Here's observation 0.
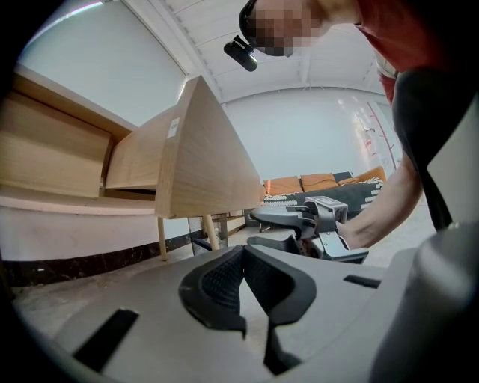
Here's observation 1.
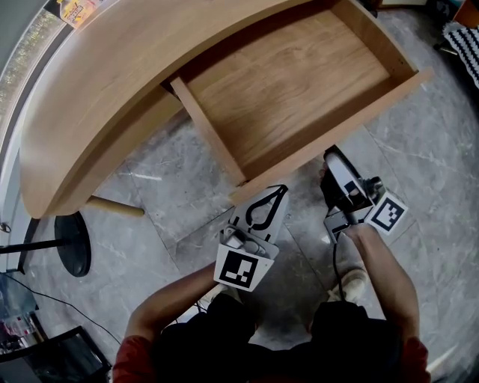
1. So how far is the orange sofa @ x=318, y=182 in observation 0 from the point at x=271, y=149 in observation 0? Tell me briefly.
It's about 3.1 feet.
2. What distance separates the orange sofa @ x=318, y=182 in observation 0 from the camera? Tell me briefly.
Close to 4.3 feet.
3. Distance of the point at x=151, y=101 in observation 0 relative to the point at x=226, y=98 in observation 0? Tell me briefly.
My estimate is 5.6 feet.
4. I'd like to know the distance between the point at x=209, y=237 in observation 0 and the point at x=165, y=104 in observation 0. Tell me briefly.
My estimate is 5.5 feet.
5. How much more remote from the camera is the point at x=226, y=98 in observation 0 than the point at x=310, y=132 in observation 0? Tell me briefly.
It's 1.3 feet deeper.
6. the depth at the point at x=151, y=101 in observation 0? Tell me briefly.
Around 2.9 feet.
